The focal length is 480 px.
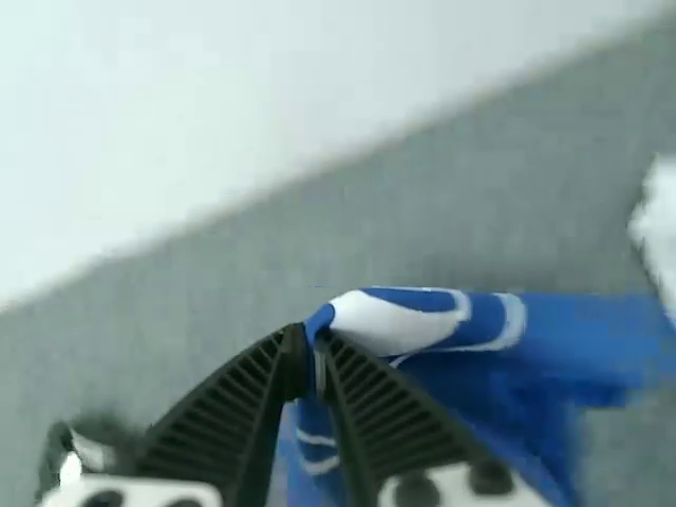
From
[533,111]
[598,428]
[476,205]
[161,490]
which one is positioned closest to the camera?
[161,490]

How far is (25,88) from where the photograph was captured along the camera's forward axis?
0.39m

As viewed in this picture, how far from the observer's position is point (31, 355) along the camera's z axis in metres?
0.45

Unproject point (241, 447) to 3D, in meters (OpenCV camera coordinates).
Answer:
(-0.017, 0.035, 0.087)

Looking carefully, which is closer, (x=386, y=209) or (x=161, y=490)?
(x=161, y=490)

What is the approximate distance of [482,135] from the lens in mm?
537

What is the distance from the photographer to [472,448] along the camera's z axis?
0.276 feet

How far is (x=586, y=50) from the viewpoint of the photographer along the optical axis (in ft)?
1.94

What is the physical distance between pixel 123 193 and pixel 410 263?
0.977ft

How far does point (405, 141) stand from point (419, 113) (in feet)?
0.13

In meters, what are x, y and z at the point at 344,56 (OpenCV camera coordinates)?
(0.008, -0.200, 0.483)

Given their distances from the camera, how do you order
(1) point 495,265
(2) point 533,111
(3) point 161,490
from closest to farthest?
(3) point 161,490 → (1) point 495,265 → (2) point 533,111

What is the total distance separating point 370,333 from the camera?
136 mm

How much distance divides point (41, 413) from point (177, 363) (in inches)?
4.86

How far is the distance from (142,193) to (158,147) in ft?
0.19

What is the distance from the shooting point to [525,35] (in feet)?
1.82

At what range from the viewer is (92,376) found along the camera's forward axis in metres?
0.43

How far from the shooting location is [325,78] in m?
0.49

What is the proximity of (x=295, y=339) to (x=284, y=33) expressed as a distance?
1.293 ft

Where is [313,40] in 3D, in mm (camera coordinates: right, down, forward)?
(-23, -206, 459)

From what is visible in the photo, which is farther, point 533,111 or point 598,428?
point 533,111

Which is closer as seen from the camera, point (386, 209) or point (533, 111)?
point (386, 209)

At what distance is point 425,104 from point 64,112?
373mm
